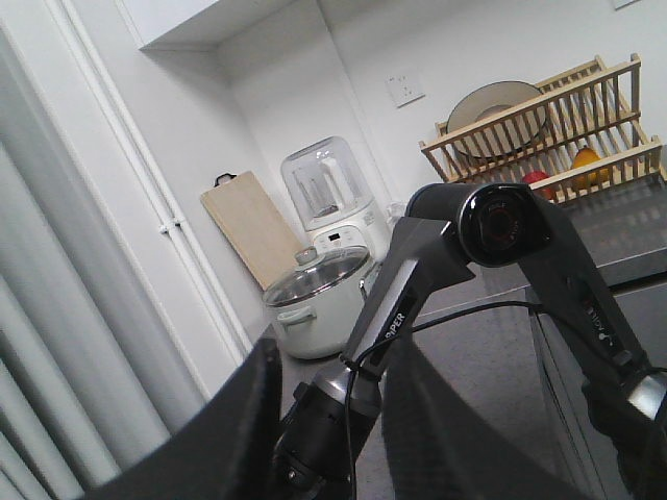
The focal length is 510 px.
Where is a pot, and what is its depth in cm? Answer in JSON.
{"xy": [318, 302], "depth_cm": 90.6}
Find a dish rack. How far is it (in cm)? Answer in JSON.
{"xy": [552, 136], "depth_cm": 114.5}
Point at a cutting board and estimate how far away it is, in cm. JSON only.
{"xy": [251, 223], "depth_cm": 128.1}
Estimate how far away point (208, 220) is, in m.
1.16
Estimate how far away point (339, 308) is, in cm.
91.2
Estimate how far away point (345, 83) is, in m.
1.35
